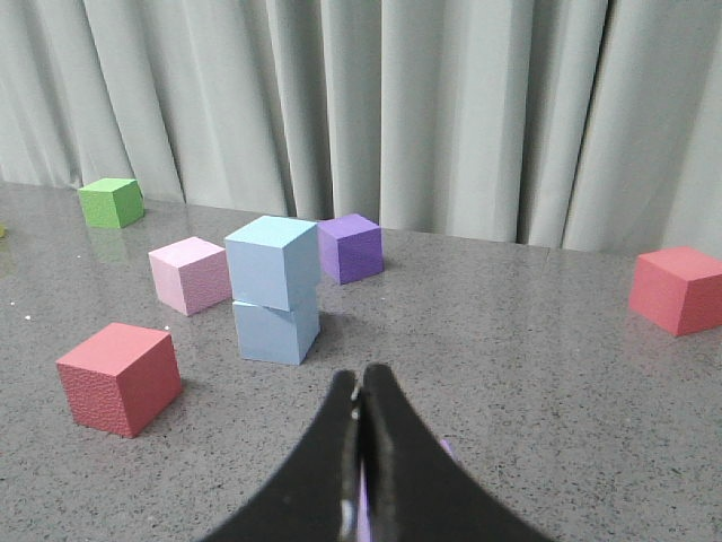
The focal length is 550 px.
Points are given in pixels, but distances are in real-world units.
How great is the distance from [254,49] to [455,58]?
298 mm

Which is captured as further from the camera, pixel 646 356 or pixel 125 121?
pixel 125 121

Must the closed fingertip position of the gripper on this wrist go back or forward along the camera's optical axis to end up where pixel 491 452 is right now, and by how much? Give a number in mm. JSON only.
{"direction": "forward", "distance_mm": 290}

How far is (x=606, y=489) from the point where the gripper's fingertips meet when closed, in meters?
0.327

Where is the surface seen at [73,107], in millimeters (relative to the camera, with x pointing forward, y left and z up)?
(951, 481, 254)

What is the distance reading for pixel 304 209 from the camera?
87.7cm

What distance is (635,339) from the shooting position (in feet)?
1.732

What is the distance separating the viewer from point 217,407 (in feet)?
1.526

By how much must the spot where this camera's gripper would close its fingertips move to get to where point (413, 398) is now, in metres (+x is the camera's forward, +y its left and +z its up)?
(0.348, -0.044, -0.085)

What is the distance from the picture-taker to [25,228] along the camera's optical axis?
872 mm

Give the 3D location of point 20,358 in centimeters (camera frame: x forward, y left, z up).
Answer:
(54.6, 32.8, -9.8)

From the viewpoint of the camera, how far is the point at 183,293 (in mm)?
591

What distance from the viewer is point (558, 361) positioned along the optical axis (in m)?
0.500

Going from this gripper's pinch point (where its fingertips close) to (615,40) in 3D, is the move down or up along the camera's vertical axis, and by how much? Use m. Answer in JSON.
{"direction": "up", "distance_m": 0.269}

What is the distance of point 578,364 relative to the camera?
49.7 centimetres

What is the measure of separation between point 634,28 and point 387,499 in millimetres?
659

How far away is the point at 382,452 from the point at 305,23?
2.561 ft

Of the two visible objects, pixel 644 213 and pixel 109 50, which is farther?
pixel 109 50

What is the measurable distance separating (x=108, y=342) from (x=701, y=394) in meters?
0.482

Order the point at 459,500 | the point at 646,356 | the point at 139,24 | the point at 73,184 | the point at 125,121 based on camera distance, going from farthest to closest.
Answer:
the point at 73,184 → the point at 125,121 → the point at 139,24 → the point at 646,356 → the point at 459,500

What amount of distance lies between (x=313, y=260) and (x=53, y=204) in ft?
2.217

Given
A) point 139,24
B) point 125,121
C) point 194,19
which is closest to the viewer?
point 194,19

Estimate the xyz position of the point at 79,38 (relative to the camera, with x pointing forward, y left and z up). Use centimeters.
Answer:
(89.1, 44.2, 34.8)

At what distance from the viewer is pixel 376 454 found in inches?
3.41

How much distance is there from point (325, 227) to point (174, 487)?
1.129 feet

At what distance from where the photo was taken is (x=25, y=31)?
0.945 m
